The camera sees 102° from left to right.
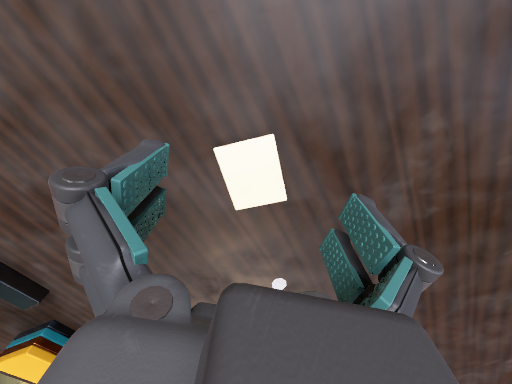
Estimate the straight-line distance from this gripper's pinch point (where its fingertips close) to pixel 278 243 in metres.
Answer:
0.084

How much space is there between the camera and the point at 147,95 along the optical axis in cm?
13.7

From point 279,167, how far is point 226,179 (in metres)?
0.043

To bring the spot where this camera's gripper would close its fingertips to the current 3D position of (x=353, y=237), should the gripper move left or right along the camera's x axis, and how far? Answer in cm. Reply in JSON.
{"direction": "right", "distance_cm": 5.7}

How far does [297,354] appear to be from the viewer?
0.023 metres

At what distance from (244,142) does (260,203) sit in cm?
5.4

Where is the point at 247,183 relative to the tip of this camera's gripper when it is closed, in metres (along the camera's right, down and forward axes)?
(-0.006, -0.014, 0.031)

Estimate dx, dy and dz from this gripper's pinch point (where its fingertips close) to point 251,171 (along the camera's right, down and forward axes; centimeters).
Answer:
(-0.3, -2.3, 2.6)

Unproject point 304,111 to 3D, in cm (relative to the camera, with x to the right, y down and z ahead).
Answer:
(3.3, -5.5, 14.1)

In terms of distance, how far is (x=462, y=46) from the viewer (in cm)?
12.2

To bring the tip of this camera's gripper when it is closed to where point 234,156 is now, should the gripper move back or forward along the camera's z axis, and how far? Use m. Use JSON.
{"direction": "forward", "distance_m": 0.020}

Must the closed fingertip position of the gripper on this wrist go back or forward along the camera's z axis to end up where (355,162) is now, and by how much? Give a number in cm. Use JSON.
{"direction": "forward", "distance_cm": 2.4}

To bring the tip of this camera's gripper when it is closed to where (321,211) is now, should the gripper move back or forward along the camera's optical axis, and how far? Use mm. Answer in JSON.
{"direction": "forward", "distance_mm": 48}

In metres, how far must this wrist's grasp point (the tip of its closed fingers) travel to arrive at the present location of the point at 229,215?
0.058

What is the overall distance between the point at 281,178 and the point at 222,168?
0.047 m

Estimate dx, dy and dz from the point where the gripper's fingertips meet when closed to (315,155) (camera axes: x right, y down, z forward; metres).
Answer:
(0.046, -0.035, 0.021)

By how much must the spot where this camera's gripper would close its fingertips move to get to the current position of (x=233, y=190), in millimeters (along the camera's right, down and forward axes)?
(-18, -8, 35)

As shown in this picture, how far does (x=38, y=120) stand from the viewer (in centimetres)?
14.7

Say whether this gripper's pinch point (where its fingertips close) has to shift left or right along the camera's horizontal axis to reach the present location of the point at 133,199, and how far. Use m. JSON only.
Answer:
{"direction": "left", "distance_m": 0.052}

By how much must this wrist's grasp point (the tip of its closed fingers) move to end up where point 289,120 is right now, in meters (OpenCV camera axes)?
(0.024, -0.057, 0.009)
